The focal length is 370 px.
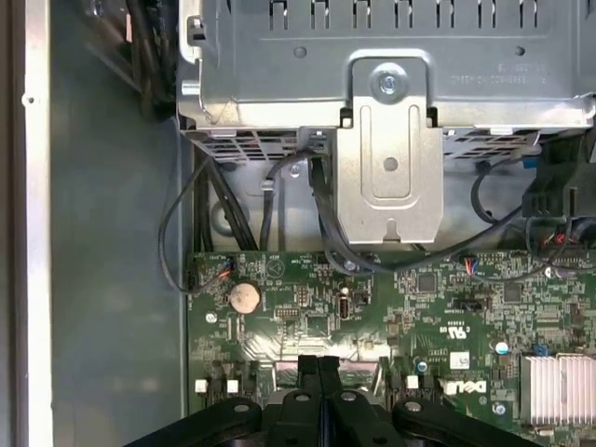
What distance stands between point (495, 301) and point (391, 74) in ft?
0.564

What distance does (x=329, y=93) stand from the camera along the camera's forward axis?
0.550 ft

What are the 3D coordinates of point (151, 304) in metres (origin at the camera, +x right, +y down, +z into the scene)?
(-0.078, 0.041, 0.198)

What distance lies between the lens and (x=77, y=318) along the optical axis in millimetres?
131

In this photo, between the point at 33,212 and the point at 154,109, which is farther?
the point at 154,109

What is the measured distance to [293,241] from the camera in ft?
0.865

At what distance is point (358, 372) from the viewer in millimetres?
250

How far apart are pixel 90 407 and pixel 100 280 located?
0.047 m

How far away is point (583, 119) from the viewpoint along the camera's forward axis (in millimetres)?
169

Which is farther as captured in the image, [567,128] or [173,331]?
[173,331]

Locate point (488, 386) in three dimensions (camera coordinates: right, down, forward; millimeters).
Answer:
(131, 108, 249)

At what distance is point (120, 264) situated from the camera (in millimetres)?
164

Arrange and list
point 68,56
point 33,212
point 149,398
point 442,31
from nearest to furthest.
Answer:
point 33,212, point 68,56, point 442,31, point 149,398

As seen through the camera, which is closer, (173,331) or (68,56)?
(68,56)

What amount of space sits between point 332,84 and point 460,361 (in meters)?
0.200

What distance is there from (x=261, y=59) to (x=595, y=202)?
0.171 meters

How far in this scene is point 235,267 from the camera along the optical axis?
250 mm

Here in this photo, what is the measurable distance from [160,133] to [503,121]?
0.179 m

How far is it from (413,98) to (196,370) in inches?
8.45

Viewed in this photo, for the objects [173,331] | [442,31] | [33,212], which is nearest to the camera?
[33,212]

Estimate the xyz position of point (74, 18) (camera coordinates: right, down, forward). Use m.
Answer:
(-0.079, -0.075, 0.131)

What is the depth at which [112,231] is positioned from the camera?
0.158 m

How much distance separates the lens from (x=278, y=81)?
0.550 ft
